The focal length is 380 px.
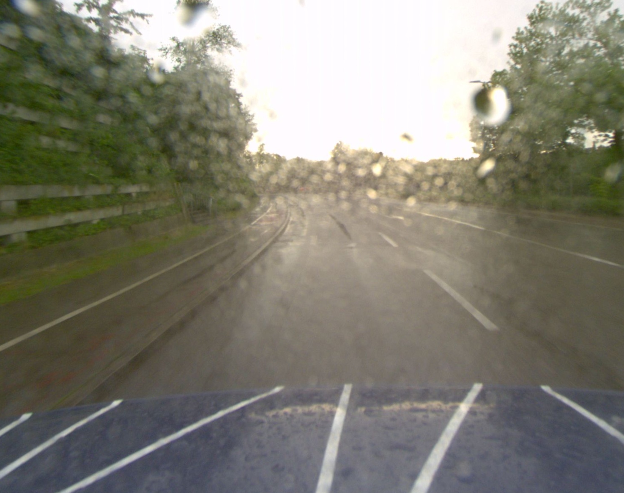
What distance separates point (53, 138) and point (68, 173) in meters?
0.90

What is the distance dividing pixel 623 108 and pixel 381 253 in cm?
1145

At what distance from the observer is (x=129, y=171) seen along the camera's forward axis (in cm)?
1197

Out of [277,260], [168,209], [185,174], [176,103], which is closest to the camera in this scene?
[277,260]

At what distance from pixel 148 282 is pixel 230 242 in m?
5.00

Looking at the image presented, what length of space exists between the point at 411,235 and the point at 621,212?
296 inches

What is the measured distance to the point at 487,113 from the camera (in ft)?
71.4

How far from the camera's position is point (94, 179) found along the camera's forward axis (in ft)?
32.6

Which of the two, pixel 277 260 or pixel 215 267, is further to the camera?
pixel 277 260

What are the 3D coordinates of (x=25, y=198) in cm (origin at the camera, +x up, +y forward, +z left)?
(96, 774, 532)

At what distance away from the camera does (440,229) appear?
12141mm

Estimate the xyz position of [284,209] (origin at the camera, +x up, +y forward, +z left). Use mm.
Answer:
(2769, 27730, 1820)

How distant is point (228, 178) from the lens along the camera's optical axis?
28161 mm

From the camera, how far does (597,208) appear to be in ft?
42.4

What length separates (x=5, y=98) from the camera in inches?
313

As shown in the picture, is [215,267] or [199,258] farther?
[199,258]

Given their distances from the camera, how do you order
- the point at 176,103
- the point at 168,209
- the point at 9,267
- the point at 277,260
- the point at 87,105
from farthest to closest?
1. the point at 176,103
2. the point at 168,209
3. the point at 87,105
4. the point at 277,260
5. the point at 9,267

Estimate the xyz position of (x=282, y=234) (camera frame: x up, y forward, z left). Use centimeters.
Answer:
(48, 1390, 98)

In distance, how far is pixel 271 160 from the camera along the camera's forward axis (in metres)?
29.1

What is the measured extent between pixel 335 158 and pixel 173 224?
5467 cm

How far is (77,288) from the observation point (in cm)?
711

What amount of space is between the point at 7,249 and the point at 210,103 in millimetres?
19307

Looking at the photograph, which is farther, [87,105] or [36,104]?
[87,105]
